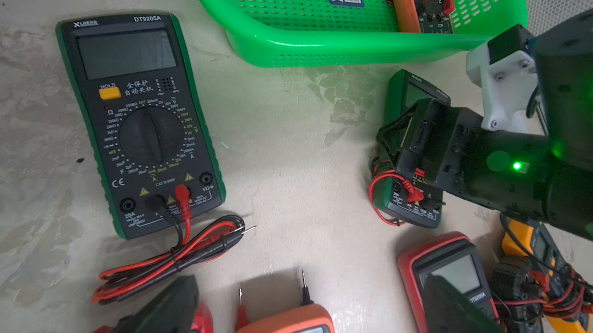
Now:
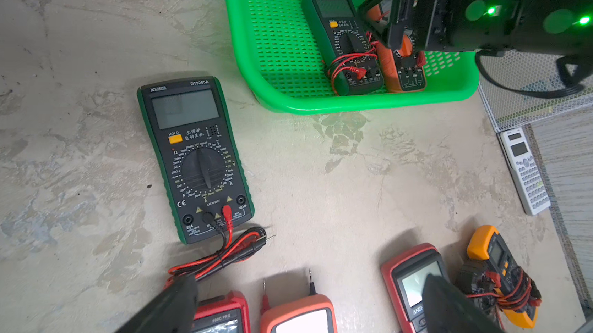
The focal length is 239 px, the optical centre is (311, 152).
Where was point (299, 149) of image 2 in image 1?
[289, 115]
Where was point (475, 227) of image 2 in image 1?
hidden
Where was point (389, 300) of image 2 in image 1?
[406, 307]
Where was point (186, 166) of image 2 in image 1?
[126, 131]
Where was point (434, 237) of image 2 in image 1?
[462, 226]
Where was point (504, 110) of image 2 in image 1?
hidden
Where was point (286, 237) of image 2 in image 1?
[271, 228]
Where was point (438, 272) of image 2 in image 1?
[471, 268]
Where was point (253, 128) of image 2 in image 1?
[228, 87]
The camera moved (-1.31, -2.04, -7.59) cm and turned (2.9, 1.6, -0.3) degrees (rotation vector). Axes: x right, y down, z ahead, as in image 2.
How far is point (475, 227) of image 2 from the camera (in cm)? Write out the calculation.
In image 1: hidden, so can't triangulate
Estimated depth: about 43.0 cm
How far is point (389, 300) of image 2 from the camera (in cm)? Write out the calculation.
In image 1: (406, 307)
Lens distortion: small, but non-square pixels can throw off triangulation
Estimated depth: about 33.5 cm
